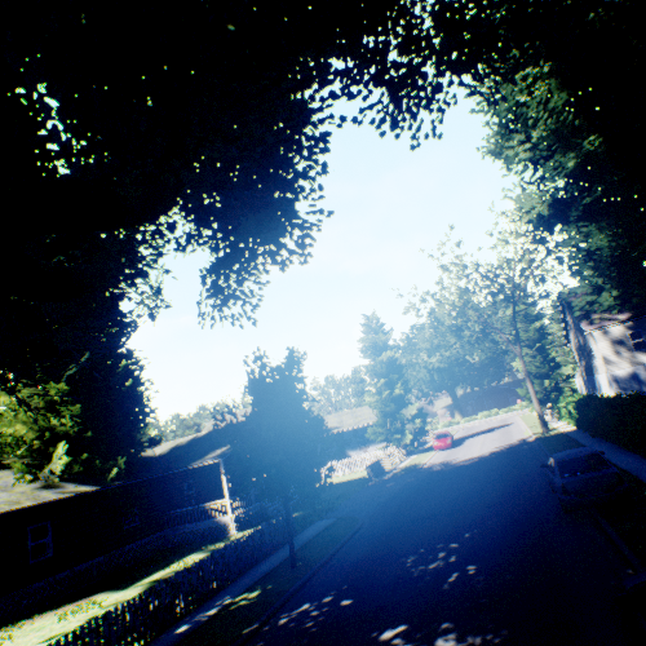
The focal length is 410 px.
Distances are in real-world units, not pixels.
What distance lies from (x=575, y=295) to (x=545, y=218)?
8946mm

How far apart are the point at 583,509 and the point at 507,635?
20.5 feet

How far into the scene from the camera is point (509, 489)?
17483 millimetres

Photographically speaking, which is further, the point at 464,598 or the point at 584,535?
the point at 584,535

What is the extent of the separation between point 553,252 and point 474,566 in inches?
1071

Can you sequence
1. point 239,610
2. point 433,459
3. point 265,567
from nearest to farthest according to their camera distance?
point 239,610 → point 265,567 → point 433,459

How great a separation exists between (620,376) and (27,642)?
36039 millimetres

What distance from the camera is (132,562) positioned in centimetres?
2384

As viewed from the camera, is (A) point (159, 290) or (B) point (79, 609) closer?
(B) point (79, 609)

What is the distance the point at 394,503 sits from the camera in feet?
68.7

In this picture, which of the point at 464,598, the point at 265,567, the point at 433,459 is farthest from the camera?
the point at 433,459

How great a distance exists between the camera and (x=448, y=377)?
251ft

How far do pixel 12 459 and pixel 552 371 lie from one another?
167 feet

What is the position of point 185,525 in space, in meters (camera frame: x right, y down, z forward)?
(-8.36, 12.49, 25.87)

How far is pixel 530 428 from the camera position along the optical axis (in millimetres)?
38104

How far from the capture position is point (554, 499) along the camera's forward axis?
1424 cm

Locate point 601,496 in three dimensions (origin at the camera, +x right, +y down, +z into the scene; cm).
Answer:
(812, 507, 1131)

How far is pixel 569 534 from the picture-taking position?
10.8 meters

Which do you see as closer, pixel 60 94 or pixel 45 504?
pixel 60 94

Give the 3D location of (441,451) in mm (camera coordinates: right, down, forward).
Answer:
(11707, 12664, 39478)

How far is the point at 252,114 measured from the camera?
12518 millimetres

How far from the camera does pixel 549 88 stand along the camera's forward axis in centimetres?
2038

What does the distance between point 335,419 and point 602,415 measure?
34.1 metres
